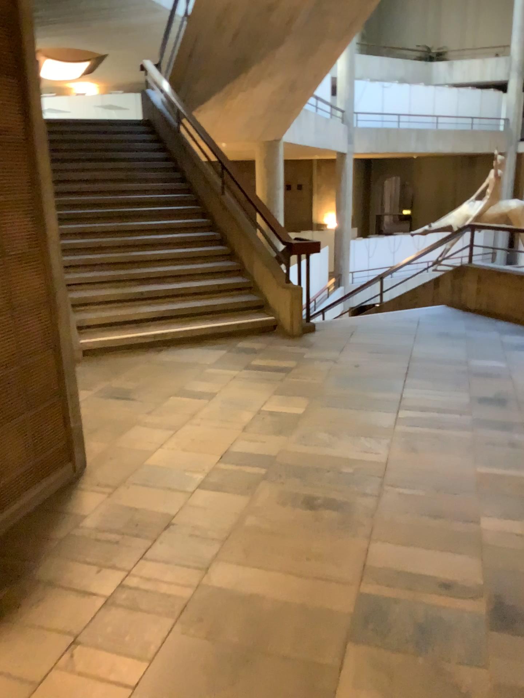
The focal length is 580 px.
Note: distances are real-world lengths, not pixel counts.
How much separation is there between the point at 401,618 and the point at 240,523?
85 centimetres

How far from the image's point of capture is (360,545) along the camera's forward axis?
2451 millimetres

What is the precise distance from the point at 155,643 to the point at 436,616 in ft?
3.23

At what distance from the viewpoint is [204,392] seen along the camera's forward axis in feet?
14.0

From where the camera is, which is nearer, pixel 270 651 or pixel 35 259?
pixel 270 651

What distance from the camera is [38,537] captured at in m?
2.58

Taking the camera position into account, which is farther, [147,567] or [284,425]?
[284,425]

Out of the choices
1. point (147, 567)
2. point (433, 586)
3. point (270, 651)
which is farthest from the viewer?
point (147, 567)

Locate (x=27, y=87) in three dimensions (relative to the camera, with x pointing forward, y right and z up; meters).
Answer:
(2.59, -1.05, 1.14)

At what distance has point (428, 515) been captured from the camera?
2.64 meters

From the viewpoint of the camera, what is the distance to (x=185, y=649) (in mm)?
1940

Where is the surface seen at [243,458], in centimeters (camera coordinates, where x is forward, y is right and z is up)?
(326, -10, -66)

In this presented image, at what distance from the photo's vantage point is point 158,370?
4.78 m

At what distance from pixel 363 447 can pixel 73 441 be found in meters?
1.61

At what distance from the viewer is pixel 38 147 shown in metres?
2.65

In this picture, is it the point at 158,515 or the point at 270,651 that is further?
the point at 158,515

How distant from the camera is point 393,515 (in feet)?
8.71

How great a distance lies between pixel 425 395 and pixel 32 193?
9.20ft

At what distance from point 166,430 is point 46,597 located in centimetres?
151

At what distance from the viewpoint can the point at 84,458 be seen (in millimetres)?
3254

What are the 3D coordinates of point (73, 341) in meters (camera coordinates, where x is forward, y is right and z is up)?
(3.11, -1.01, 0.00)

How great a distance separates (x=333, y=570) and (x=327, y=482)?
2.26 ft

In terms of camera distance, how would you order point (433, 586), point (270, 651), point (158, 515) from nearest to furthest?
point (270, 651) < point (433, 586) < point (158, 515)
